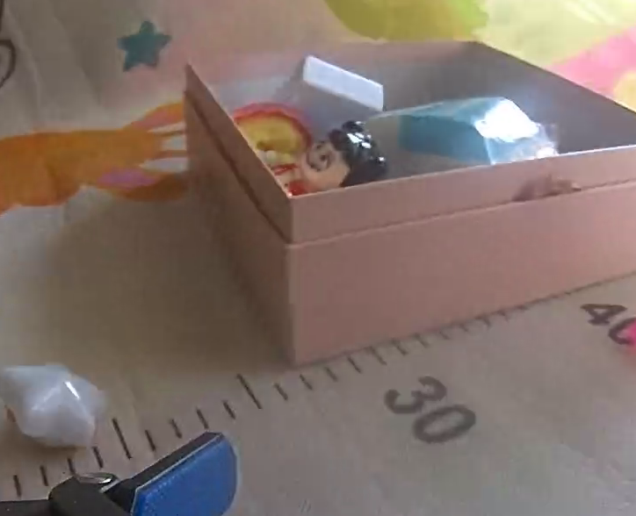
Which has the lower depth value, the blue packet at (475, 131) or the small white box at (343, 82)? -> blue packet
Say whether the open pink box at (484, 245) is located less than 16 cm from the camera that shot this. Answer yes or no. -> No.
How do pixel (321, 464) and pixel (633, 182) compare, which is closer to the camera? -> pixel (321, 464)
Quick one: depth of pixel (485, 241)? (in centimetres) Just the number. -> 24.4
Of pixel (402, 304) and pixel (539, 45), which lies nearer to the camera? -> pixel (402, 304)
How far from the camera would you say pixel (220, 254) is? (in centimetres) Just the number. -> 31.0
How far away does pixel (589, 34) sit from the point where this was shot? (in centimetres) Just the number. -> 50.9
